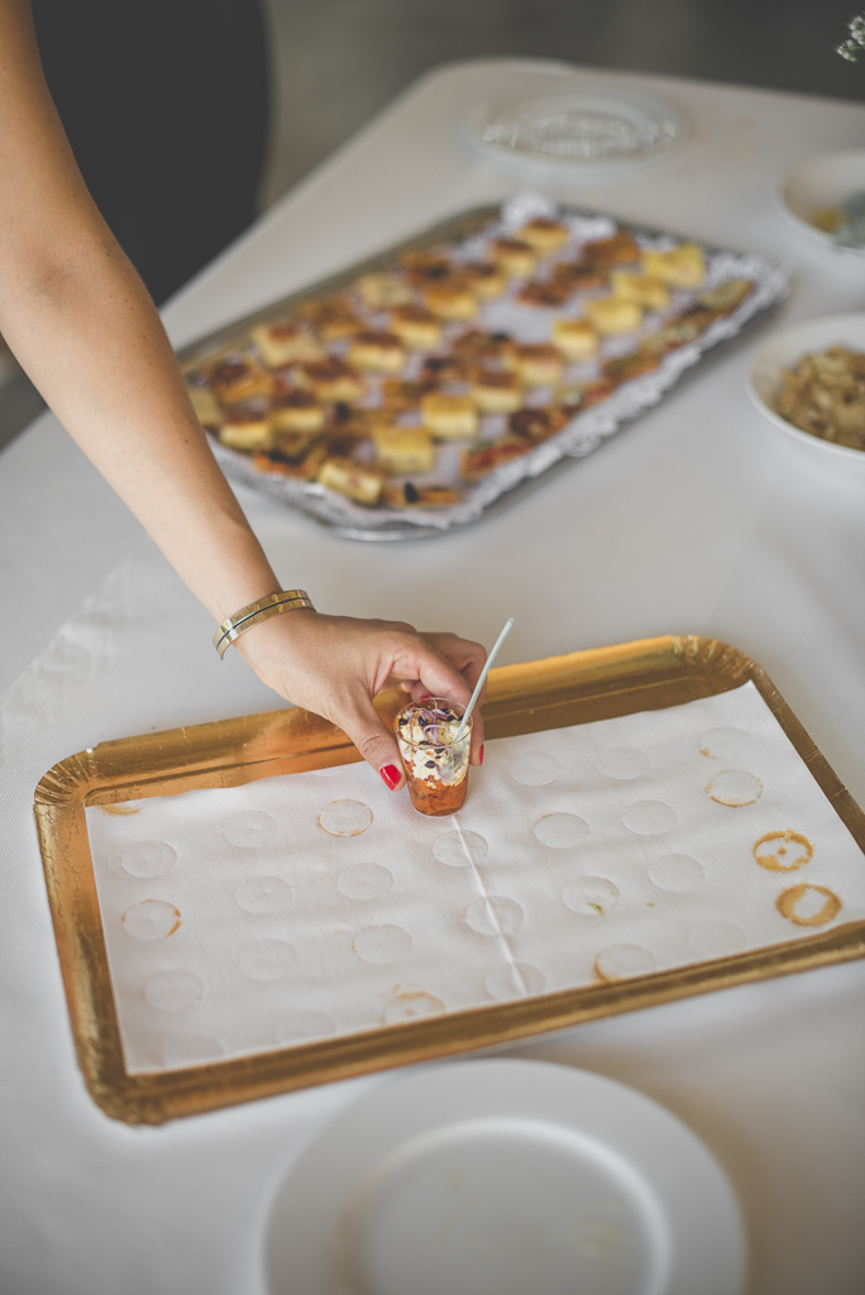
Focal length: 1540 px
Which is farther away in this picture, the white plate at (577, 130) or the white plastic spoon at (483, 677)? Answer in a sentence. Answer: Comparing the white plate at (577, 130) with the white plastic spoon at (483, 677), the object at greater depth is the white plate.
Compared with the spot at pixel (702, 287), is the metal baking tray at (535, 459) closer to the camera? True or false? Answer: true
Estimate, in the real 3D scene, the distance from the metal baking tray at (535, 459) to the white plate at (577, 130). Use millimeters. Answer in a sentence. Answer: In the real scene, the metal baking tray at (535, 459) and the white plate at (577, 130) are separated by 470 mm, point to point.
Distance of the spot at pixel (180, 971) relative to the gold bangle bracelet at (258, 615)? Use millimeters. Answer in a sentence. Answer: Between the gold bangle bracelet at (258, 615) and the spot at pixel (180, 971), the distance is 183 mm.
